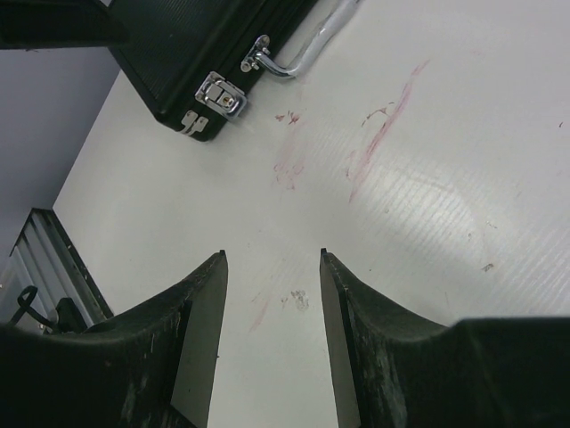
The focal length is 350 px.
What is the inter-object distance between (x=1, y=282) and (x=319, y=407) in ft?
1.898

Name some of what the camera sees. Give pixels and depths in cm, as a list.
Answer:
- handle [319, 43]: 28.9 cm
- silver latch [220, 94]: 30.3 cm

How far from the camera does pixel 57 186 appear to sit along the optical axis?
0.551 m

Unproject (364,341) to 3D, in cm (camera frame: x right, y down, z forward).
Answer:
(1.5, 2.4, 6.7)

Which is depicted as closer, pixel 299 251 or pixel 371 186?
pixel 371 186

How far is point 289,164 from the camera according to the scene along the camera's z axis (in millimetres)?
293

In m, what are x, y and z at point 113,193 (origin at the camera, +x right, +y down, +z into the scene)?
(-0.216, -0.028, 0.432)

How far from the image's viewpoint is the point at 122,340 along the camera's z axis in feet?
0.204

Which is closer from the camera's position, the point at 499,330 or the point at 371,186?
the point at 499,330

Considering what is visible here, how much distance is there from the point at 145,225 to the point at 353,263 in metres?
0.247

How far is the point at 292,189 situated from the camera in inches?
11.28

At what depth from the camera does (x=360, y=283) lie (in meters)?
0.107

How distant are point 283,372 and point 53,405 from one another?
0.238 m

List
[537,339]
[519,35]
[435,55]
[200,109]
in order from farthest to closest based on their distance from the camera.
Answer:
1. [200,109]
2. [435,55]
3. [519,35]
4. [537,339]

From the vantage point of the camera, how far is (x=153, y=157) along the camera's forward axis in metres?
0.399

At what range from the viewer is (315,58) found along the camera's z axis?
296 mm

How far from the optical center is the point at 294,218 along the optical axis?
0.921 feet

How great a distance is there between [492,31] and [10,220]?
2.143 feet
